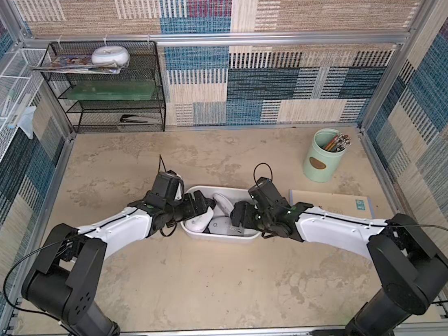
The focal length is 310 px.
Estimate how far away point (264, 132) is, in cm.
122.5
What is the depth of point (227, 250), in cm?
90.3
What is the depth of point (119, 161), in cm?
113.9
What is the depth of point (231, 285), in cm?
85.0
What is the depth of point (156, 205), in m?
0.735
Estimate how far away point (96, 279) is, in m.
0.488
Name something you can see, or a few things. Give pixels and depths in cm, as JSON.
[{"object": "black wire shelf rack", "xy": [92, 106], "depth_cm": 117.1}, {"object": "mint green pencil cup", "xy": [320, 164], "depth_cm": 99.4}, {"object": "black stapler bottom shelf", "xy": [137, 119], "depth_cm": 111.2}, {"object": "bundle of pencils", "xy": [339, 142], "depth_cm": 94.0}]
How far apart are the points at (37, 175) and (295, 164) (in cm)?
89.3
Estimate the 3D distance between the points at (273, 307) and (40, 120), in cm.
96.2
